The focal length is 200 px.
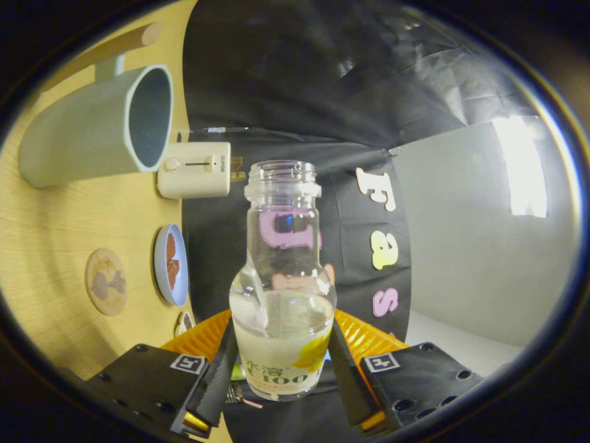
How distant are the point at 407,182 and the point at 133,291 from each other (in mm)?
1990

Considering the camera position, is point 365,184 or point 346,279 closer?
point 346,279

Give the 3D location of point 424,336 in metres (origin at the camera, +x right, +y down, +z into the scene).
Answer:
(1.182, 1.152, 1.234)

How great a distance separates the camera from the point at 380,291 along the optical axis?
115.3 centimetres

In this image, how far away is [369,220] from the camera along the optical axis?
4.112 ft

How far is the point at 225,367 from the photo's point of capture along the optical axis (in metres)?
0.073

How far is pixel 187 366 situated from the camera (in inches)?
2.12

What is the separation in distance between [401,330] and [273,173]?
1.704 metres

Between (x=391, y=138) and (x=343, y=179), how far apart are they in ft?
2.043

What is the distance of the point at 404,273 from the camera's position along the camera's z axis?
135.2 centimetres

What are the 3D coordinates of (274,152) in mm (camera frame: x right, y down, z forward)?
(-111, -438, 1059)

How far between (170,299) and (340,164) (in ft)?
4.148

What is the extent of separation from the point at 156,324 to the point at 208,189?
335 mm

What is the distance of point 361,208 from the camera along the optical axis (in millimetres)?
1242

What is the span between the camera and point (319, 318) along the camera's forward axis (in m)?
0.094

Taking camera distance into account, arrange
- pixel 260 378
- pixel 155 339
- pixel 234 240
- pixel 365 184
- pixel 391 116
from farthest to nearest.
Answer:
1. pixel 365 184
2. pixel 391 116
3. pixel 234 240
4. pixel 155 339
5. pixel 260 378

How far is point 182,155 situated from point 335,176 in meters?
0.982

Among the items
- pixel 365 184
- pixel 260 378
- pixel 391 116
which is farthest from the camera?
pixel 365 184

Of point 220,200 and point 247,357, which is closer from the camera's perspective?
point 247,357

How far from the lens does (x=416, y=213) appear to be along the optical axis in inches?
62.75

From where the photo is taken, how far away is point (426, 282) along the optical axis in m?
1.518

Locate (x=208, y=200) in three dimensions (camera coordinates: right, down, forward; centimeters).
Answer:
(-38.1, -10.8, 83.3)
